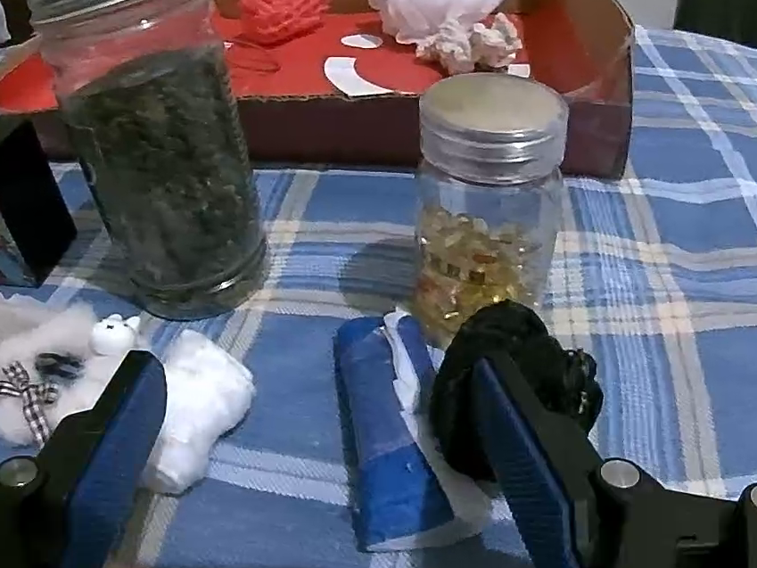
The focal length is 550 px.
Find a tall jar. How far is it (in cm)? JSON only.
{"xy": [133, 51], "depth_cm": 14.1}
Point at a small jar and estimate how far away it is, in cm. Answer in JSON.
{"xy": [489, 131], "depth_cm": 12.6}
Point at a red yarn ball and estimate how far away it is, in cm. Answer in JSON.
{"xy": [282, 6], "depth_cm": 39.6}
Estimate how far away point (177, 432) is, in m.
0.137
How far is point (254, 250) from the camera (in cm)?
20.1
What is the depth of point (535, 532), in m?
0.072
